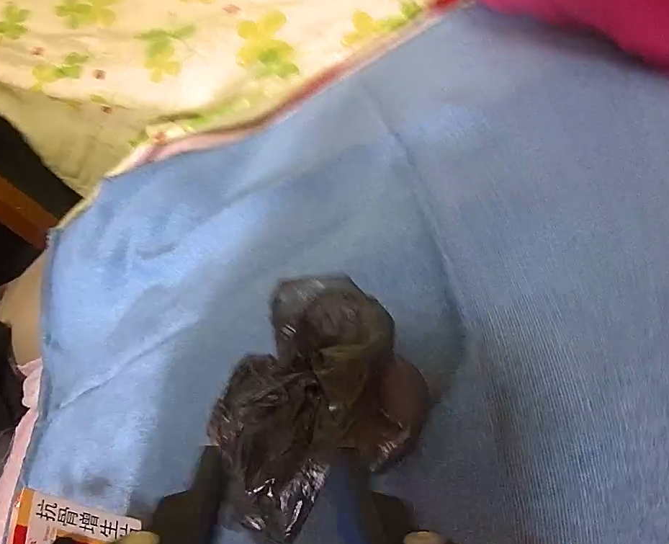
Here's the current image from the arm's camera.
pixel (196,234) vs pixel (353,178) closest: pixel (353,178)
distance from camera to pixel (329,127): 40.1 cm
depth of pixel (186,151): 53.0 cm
